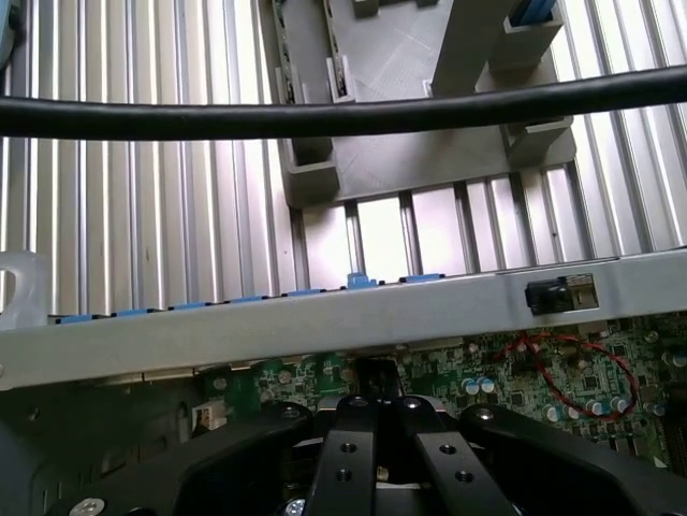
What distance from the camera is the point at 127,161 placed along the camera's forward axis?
319 mm

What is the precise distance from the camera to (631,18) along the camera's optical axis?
31.8 cm

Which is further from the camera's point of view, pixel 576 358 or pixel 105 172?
pixel 105 172

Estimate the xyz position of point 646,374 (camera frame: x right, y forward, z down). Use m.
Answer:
(0.186, 0.255, 0.068)

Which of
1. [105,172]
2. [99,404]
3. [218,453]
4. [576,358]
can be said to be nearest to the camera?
[218,453]

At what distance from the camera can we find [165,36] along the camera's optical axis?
33.5cm

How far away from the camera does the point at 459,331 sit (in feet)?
0.39

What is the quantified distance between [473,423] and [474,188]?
0.23 meters

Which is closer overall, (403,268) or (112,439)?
(112,439)

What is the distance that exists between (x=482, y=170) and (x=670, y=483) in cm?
25.2

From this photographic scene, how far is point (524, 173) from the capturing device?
30.2 cm

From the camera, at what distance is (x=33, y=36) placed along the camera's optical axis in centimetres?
34.1

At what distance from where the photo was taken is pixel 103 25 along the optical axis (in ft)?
1.11

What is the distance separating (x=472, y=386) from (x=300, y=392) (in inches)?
4.20

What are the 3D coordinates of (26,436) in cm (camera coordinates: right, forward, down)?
(-10.4, 13.8, 5.7)

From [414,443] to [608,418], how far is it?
222 millimetres

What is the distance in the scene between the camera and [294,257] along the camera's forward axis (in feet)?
0.99

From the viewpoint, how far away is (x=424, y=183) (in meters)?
0.30

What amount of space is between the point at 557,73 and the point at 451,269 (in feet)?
0.56

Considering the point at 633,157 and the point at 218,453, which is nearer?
the point at 218,453

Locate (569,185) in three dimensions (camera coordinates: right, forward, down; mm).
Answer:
(162, 299, -55)

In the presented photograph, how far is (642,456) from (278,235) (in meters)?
0.27

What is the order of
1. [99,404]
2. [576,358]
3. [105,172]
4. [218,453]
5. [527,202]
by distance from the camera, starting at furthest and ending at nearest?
[105,172], [527,202], [576,358], [99,404], [218,453]
